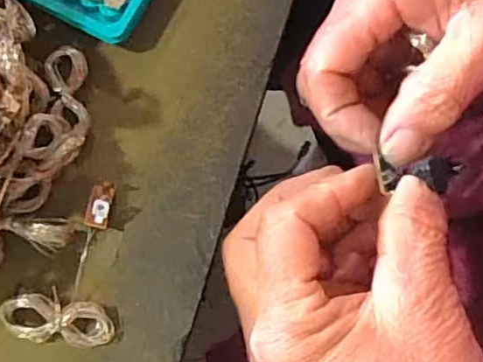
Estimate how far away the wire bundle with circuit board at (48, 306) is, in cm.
28.5
